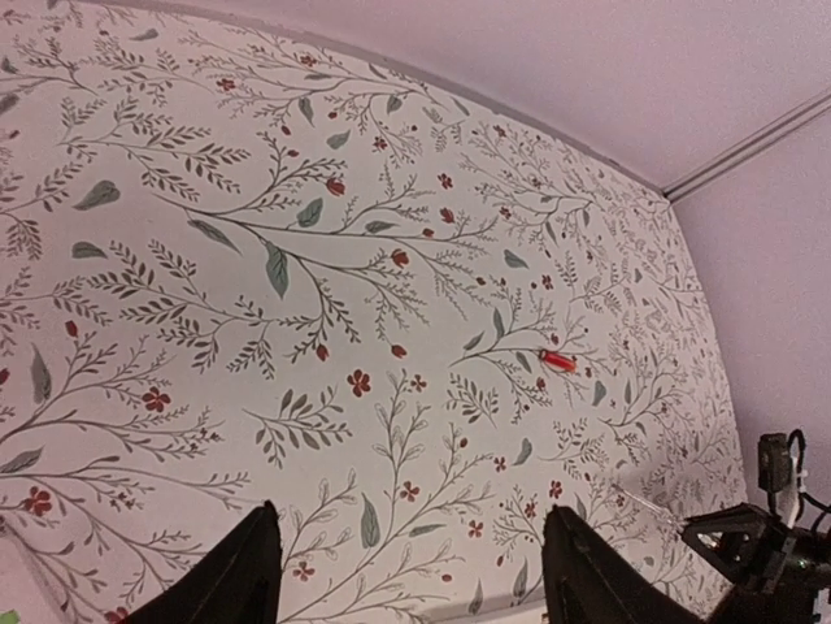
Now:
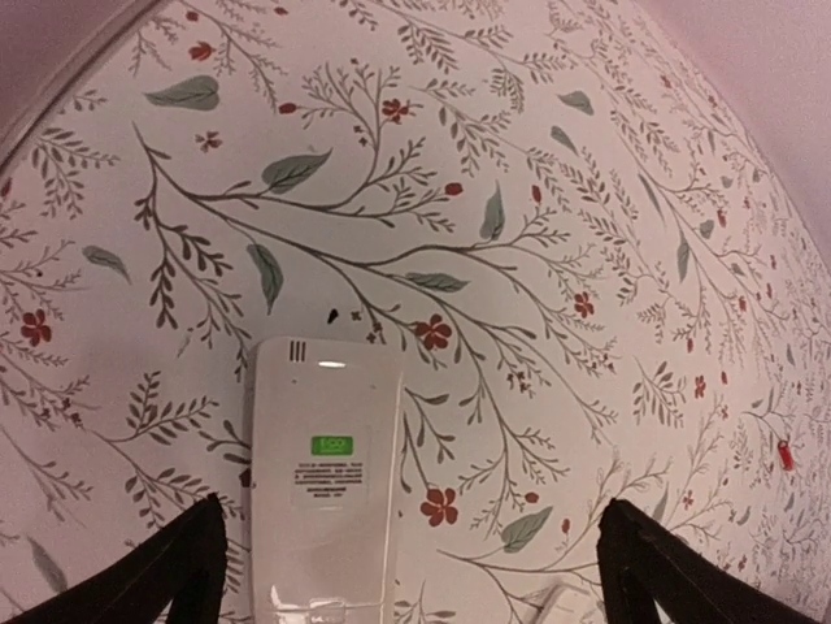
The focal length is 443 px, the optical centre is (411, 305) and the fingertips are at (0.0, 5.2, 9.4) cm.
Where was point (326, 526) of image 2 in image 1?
out of view
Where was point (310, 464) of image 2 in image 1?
out of view
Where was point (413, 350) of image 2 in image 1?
[30, 522]
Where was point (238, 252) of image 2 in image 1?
out of view
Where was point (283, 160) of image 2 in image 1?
out of view
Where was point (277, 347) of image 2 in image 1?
out of view
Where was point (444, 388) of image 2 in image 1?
[67, 539]
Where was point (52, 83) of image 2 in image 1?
out of view
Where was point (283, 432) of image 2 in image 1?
out of view
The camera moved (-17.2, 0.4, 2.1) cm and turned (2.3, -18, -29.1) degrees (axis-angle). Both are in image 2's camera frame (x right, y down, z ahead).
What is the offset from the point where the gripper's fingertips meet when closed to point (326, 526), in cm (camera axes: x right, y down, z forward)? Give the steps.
Same point in image 1: out of view, so can't triangulate
Depth ≈ 14.3 cm
Right of the camera ≈ -3.0 cm
Down from the camera ≈ 7.8 cm
From the fingertips = (right, down, depth) − fingertips = (-3.0, 7.8, 14.3) − (0.0, 5.2, 9.4) = (-3.0, 2.6, 4.9) cm
Between the fingers? no
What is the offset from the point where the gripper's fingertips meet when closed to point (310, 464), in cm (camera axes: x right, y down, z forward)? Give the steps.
Same point in image 1: out of view, so can't triangulate
Depth ≈ 14.3 cm
Right of the camera ≈ -3.4 cm
Down from the camera ≈ 5.4 cm
From the fingertips = (right, down, depth) − fingertips = (-3.4, 5.4, 14.3) − (0.0, 5.2, 9.4) = (-3.4, 0.2, 4.9) cm
Between the fingers? no
